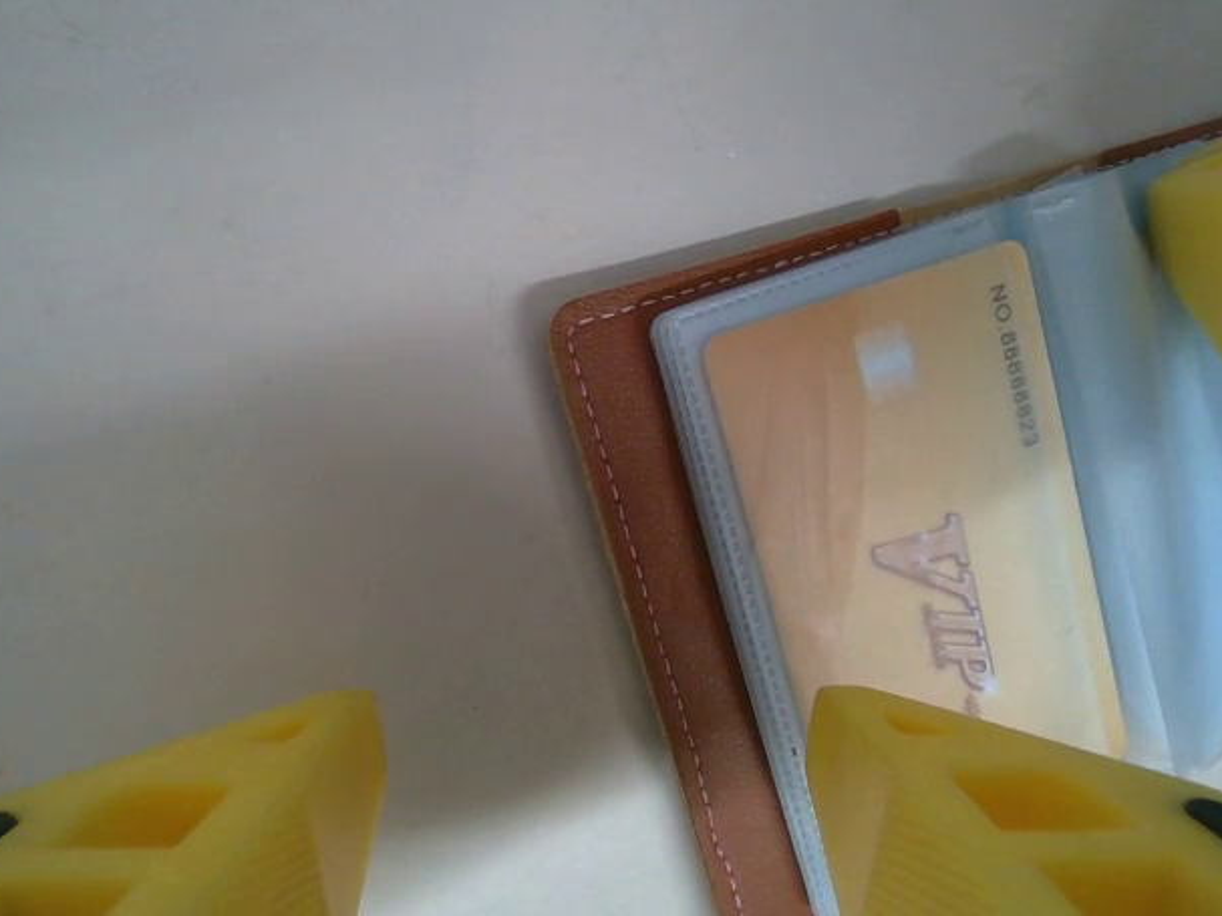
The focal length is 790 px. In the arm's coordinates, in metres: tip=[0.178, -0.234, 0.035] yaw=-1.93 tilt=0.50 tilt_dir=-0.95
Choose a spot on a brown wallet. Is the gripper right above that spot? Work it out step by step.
Brown wallet: at (602, 351)
Where the gripper would land: (549, 666)
Error right in the image ≈ 0.006 m
Error up in the image ≈ 0.046 m
Image right, in the arm's axes = (cos(yaw), sin(yaw)) = (cos(-1.93), sin(-1.93)) = (-0.352, -0.936)
Image up, in the arm's axes = (-sin(yaw), cos(yaw)) = (0.936, -0.352)
Move = error right × image right + error up × image up = 0.006 × (-0.352, -0.936) + 0.046 × (0.936, -0.352) = (0.041, -0.022) m
Goal = tip + move = (0.178, -0.234) + (0.041, -0.022) = (0.219, -0.256) m
Distance to move = √(0.041² + (-0.022)²) = 0.047 m
Lined up (within 0.02 m)? 0.047 ≥ 0.02, so no
